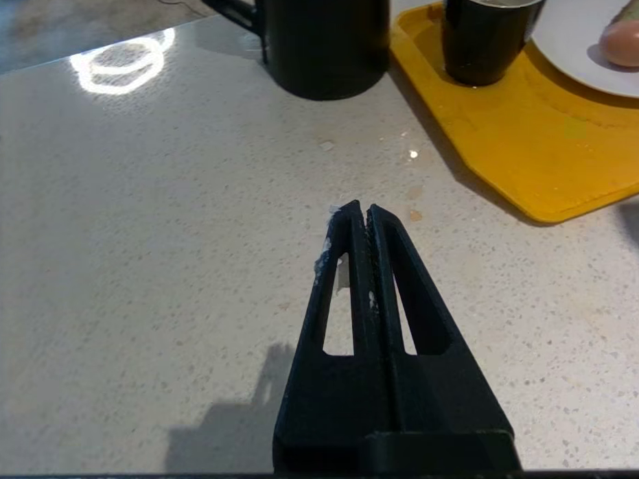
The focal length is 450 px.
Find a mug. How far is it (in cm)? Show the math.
Position in the image: (491, 11)
Opposite edges: (442, 35), (530, 35)
Size in pixels = 530 - 442 = 88 px
Physical size: about 7.9 cm
Distance = focal length * physical size / size in pixels = 450 * 7.9 / 88 = 40.4 cm
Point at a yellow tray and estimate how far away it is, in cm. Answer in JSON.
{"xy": [571, 147], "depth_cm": 41.9}
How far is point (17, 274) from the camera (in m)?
0.378
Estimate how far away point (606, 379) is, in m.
0.314
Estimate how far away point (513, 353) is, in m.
0.326
